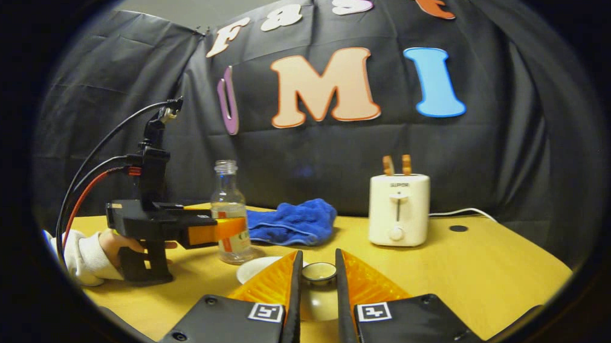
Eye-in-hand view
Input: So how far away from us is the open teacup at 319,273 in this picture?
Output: 116 millimetres
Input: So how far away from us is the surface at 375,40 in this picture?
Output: 553 millimetres
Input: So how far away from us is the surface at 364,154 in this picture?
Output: 619 millimetres
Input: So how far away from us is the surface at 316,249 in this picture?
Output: 394 millimetres
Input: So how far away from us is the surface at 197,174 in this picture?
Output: 890 millimetres
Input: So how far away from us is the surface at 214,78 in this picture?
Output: 829 millimetres
